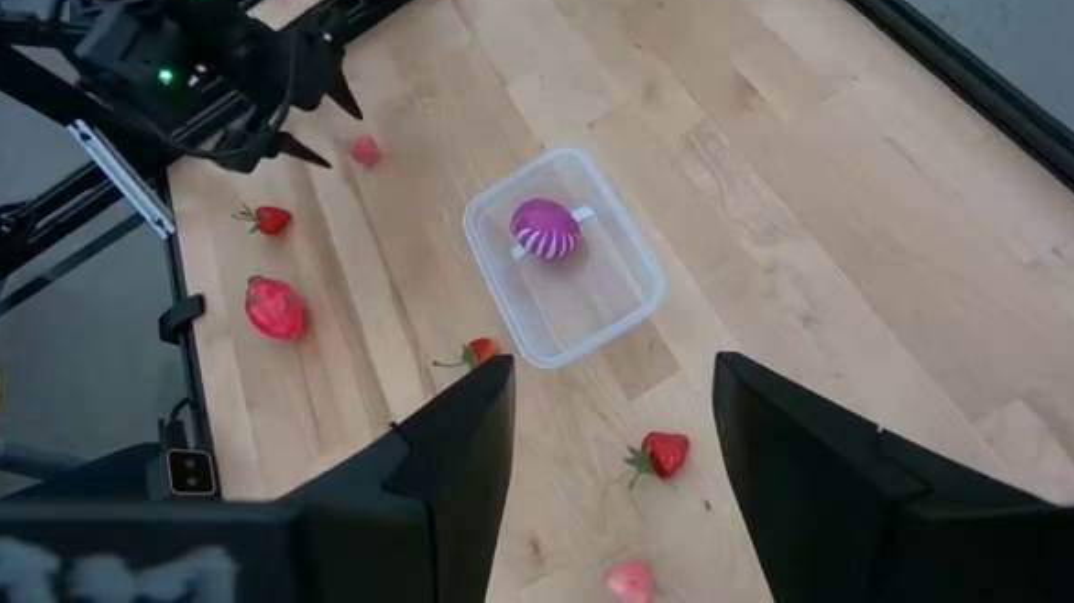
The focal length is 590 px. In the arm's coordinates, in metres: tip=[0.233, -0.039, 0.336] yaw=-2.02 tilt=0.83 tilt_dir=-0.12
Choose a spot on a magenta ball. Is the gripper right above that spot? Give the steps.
Magenta ball: at (543, 226)
Going straight down, the gripper lands at: (737, 495)
Gap right in the image ≈ -0.126 m
Gap up in the image ≈ 0.208 m
Image right, in the arm's axes = (cos(yaw), sin(yaw)) = (cos(-2.02), sin(-2.02)) = (-0.434, -0.901)
Image up, in the arm's axes = (-sin(yaw), cos(yaw)) = (0.901, -0.434)
Move = gap right × image right + gap up × image up = -0.126 × (-0.434, -0.901) + 0.208 × (0.901, -0.434) = (0.242, 0.023) m
Target = tip + move = (0.233, -0.039) + (0.242, 0.023) = (0.475, -0.016) m
Distance to move = √(0.242² + 0.023²) = 0.243 m
Lined up (within 0.02 m)? 0.243 ≥ 0.02, so no
